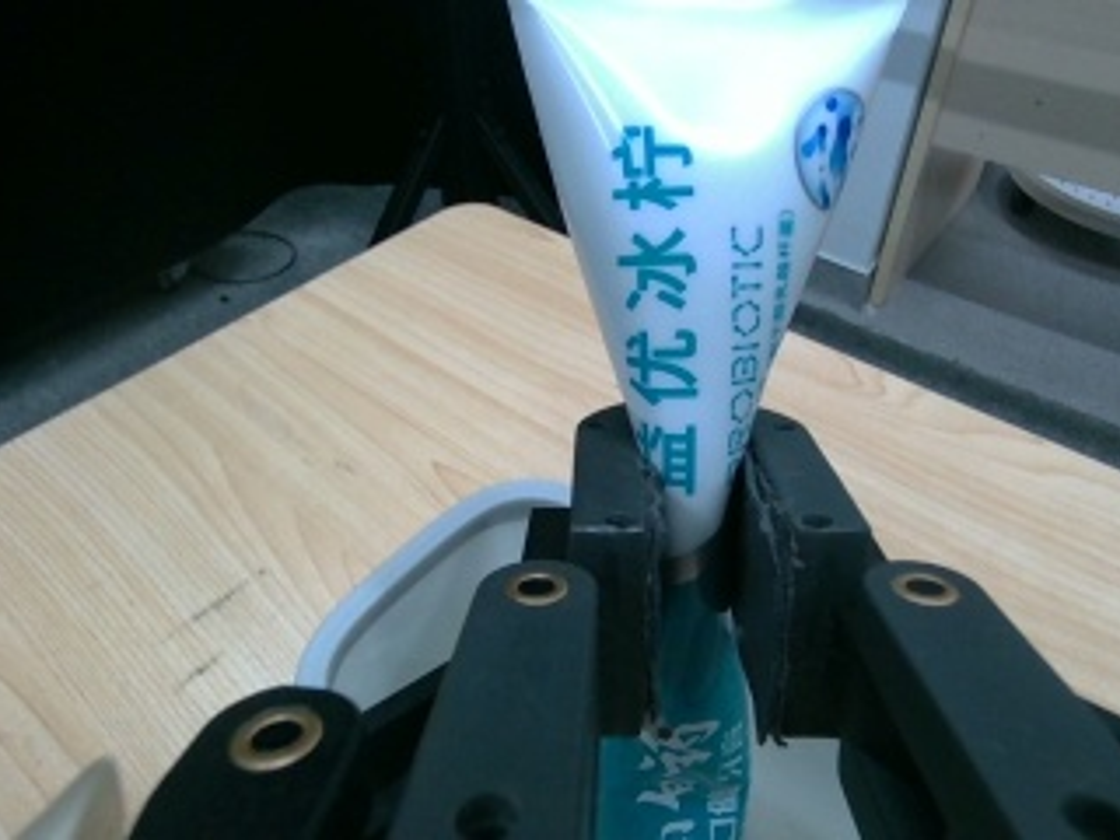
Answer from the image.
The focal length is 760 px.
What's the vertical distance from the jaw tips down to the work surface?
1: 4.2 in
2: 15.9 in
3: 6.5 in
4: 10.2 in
3
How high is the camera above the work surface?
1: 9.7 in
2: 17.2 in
1
